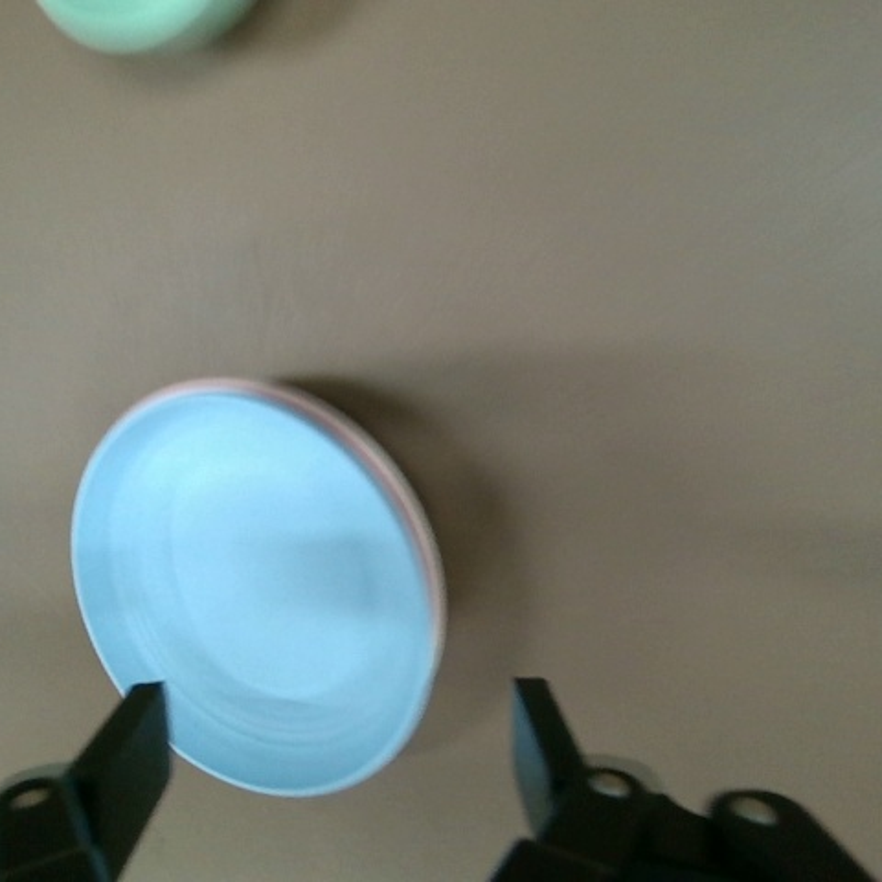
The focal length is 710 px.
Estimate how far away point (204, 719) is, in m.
0.344
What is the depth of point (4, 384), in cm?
39.8
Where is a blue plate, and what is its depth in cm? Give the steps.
Pixel: (258, 561)
Endpoints: (117, 424), (406, 740)
Span in the image = √((406 - 117)² + (740 - 424)²) = 428 px
Real span ≈ 18.4 cm
Depth = focal length × real span / span in the image = 710 × 18.4 / 428 = 30.5 cm
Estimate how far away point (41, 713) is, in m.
0.439
